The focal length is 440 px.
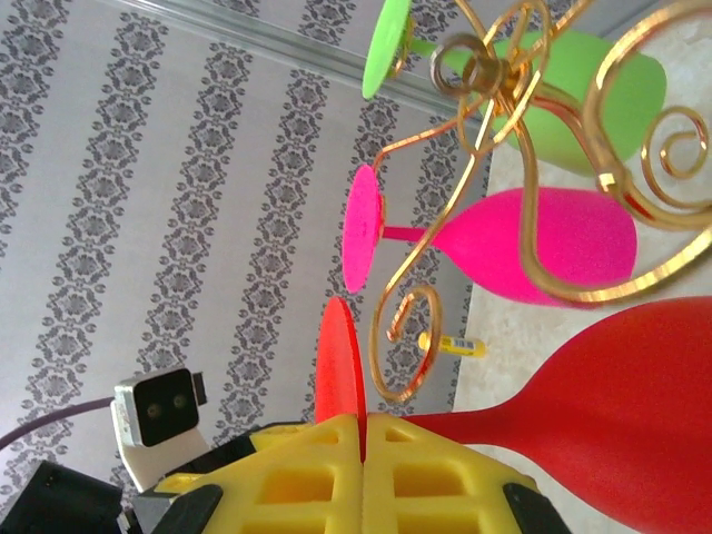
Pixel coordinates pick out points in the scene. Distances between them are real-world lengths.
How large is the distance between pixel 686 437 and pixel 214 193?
2.283 feet

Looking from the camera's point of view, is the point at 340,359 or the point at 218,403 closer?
the point at 340,359

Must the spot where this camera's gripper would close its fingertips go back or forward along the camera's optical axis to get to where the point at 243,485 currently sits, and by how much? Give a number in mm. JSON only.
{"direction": "back", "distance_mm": 30}

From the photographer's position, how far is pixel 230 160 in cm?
71.7

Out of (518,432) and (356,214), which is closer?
(518,432)

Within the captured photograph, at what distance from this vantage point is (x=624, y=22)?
0.552m

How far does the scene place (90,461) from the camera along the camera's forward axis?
0.642m

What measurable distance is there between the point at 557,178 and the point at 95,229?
0.677m

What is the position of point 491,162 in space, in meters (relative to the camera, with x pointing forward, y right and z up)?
(0.775, 0.239, 0.193)

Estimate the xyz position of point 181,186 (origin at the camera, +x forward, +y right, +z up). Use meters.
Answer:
(0.692, -0.277, 0.136)

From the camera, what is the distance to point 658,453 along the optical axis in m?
0.112

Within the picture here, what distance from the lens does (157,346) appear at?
67.4cm

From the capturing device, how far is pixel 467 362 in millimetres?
723

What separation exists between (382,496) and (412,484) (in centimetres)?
1.3

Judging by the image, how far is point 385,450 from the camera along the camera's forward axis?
0.074 metres

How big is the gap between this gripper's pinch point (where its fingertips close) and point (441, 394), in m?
0.760

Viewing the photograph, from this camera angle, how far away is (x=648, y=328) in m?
0.127

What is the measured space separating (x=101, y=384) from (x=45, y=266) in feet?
0.629

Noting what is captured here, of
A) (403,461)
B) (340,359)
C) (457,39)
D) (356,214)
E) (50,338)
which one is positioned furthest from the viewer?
(50,338)

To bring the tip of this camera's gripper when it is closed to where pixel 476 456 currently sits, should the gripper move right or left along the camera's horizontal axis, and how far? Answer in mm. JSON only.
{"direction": "right", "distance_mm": 19}

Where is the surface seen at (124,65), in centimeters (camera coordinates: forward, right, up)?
(67.2, -36.0, 32.1)

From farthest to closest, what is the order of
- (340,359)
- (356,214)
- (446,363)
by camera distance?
(446,363) → (356,214) → (340,359)

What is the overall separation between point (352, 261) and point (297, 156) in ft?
1.720

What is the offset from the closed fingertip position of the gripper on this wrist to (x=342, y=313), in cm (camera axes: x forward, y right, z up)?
(2.0, -0.4, 2.5)

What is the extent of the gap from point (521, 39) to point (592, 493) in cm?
15.5

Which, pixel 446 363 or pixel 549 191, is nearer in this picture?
pixel 549 191

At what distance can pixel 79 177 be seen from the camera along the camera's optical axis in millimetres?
650
